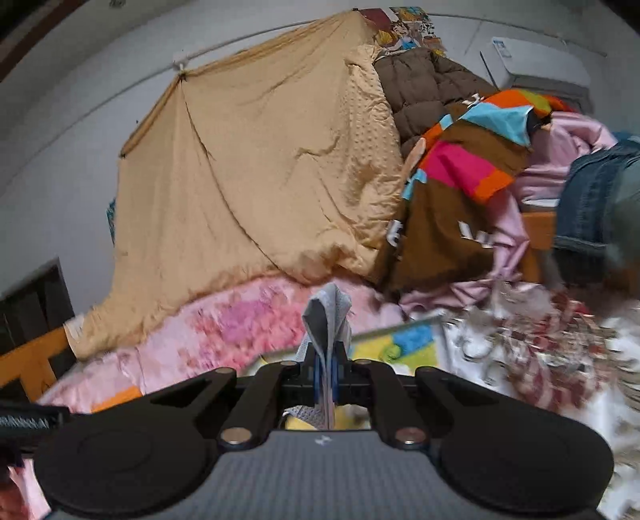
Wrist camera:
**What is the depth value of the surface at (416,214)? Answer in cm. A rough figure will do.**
51 cm.

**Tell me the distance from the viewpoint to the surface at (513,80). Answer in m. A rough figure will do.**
0.97 m.

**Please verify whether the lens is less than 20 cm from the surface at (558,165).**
No.

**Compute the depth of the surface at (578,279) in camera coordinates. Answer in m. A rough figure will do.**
0.22 m.

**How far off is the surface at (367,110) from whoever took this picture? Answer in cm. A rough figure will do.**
67 cm.

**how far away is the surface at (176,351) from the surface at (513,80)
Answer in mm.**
1712 mm.

